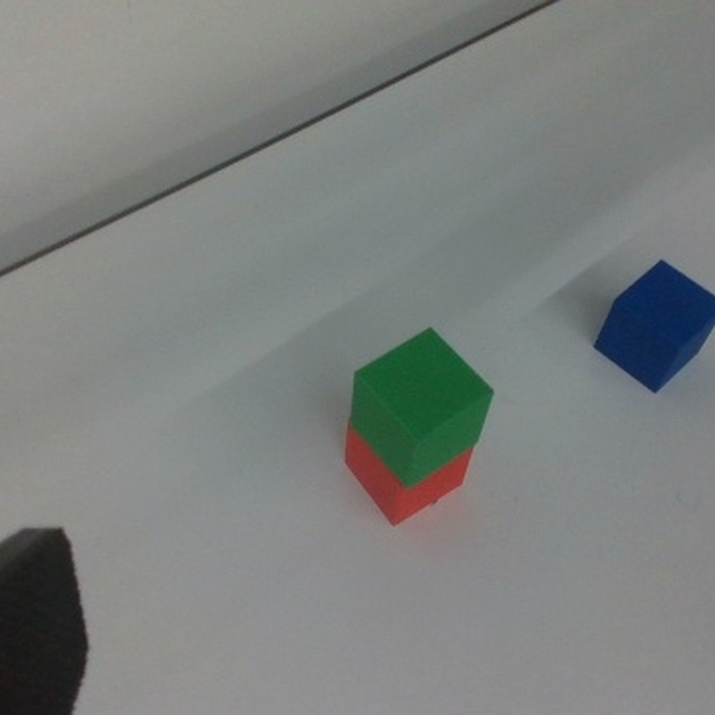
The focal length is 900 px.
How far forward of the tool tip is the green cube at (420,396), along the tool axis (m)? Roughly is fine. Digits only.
0.30

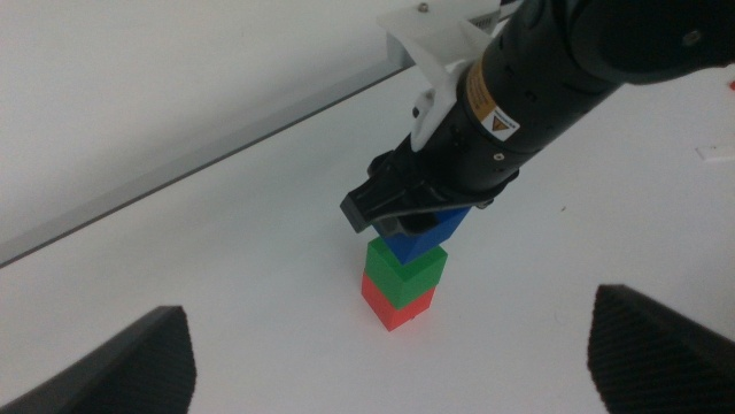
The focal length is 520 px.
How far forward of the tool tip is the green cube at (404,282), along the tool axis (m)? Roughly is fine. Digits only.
0.28

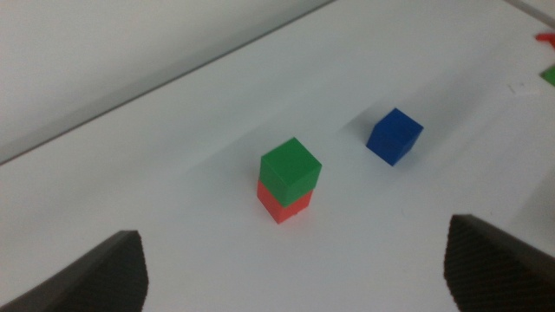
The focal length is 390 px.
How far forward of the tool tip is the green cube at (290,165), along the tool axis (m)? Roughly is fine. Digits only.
0.30

